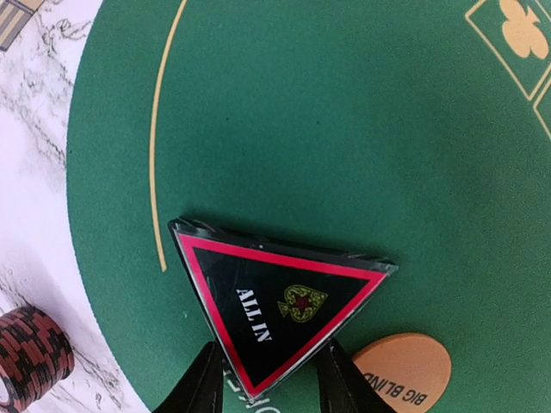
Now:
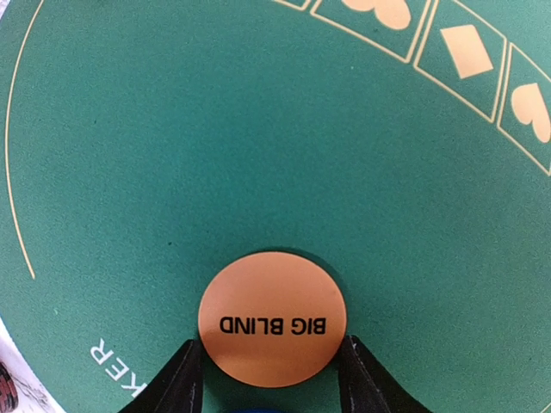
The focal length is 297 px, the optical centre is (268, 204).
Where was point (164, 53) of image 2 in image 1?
[415, 82]
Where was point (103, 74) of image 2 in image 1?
[339, 65]
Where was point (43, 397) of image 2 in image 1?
[113, 381]
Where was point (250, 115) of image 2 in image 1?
[473, 192]
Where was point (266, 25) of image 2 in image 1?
[503, 103]
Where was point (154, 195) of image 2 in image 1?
[368, 236]
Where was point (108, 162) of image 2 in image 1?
[325, 178]
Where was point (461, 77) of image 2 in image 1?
out of view
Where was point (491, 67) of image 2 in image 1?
out of view
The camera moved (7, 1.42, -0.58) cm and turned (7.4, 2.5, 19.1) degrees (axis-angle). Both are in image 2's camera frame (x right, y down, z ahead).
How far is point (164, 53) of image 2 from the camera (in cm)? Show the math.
Same point in image 1: (415, 82)
Lens distortion: too large to triangulate
Estimated depth ≈ 9.8 cm
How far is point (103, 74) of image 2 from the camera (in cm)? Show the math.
Same point in image 1: (339, 65)
Lens distortion: too large to triangulate
Estimated depth ≈ 9.7 cm
